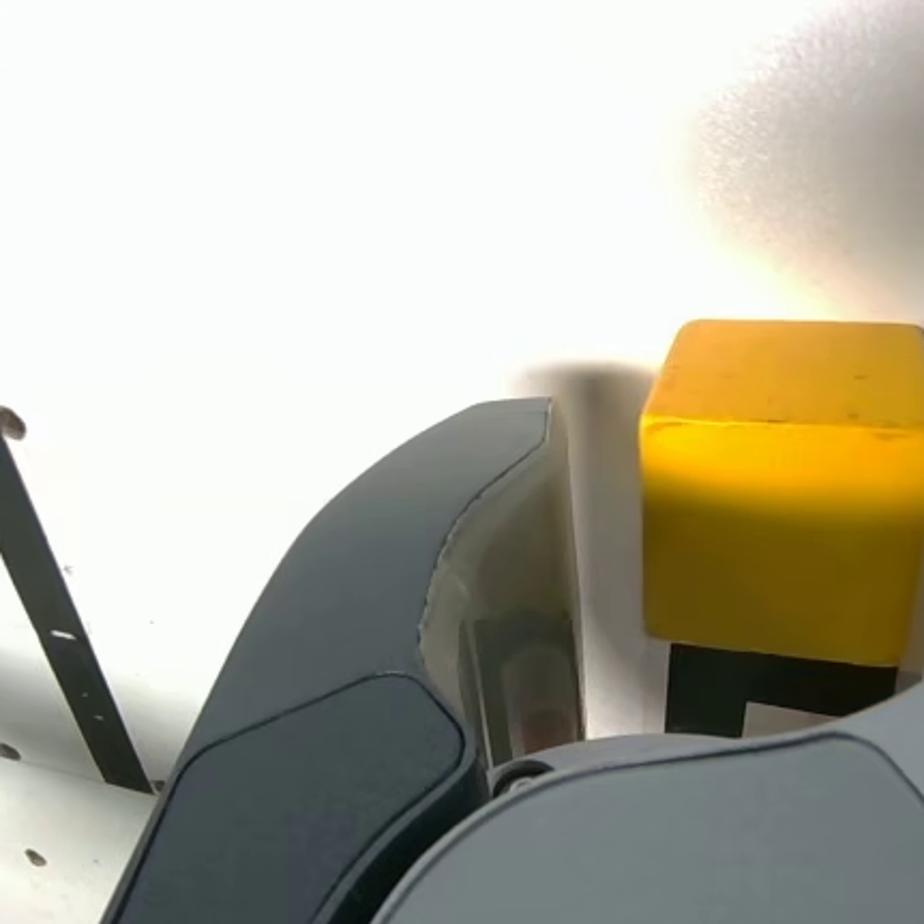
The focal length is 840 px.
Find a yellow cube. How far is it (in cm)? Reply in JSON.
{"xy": [792, 438], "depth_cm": 10.7}
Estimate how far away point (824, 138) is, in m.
0.128
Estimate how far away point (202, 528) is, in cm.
20.9
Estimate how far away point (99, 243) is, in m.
0.174
